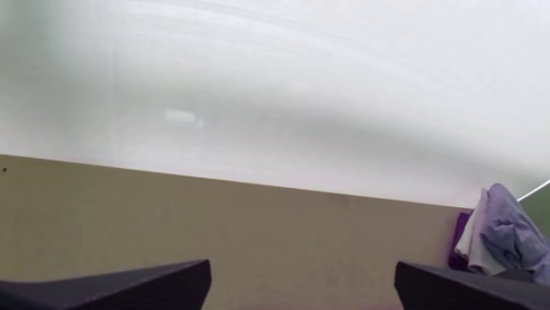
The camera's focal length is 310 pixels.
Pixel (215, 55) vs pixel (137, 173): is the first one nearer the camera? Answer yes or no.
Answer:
Yes.
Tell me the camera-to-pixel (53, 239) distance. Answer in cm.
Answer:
About 33.4 cm.
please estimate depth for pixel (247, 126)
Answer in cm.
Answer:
About 47.3 cm.
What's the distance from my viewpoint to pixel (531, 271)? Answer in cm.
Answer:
About 45.6 cm.
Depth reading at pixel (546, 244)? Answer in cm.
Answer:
About 49.2 cm.
